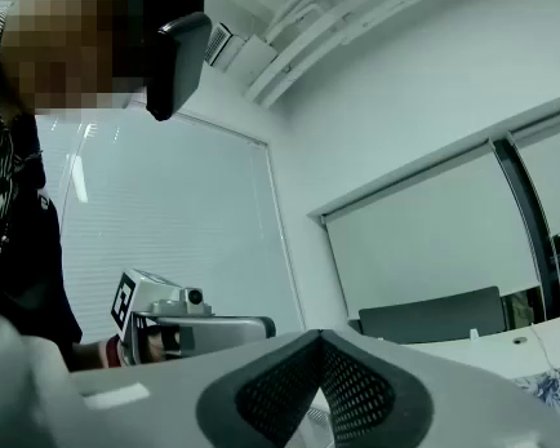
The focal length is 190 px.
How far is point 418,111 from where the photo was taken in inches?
33.93

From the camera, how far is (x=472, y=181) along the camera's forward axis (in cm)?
73.7

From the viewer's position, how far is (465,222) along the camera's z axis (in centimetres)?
76.5

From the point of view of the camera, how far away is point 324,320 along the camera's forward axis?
1.196m

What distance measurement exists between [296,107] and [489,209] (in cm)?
169.8

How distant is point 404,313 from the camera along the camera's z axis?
0.845 metres

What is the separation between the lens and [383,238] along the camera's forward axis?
3.724ft

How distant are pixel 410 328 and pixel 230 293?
3.192 ft

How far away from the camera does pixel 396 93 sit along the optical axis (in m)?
0.963

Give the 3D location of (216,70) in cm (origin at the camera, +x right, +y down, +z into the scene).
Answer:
(-60.9, -132.2, 149.6)

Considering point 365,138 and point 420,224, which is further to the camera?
point 365,138

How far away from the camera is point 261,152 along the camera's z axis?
4.768 feet

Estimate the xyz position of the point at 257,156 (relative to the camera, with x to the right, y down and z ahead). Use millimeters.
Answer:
(-172, -484, 1418)

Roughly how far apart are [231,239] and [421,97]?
1.366m

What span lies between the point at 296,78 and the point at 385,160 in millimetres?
980

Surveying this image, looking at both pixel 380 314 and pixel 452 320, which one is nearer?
pixel 452 320

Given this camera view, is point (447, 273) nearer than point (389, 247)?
Yes
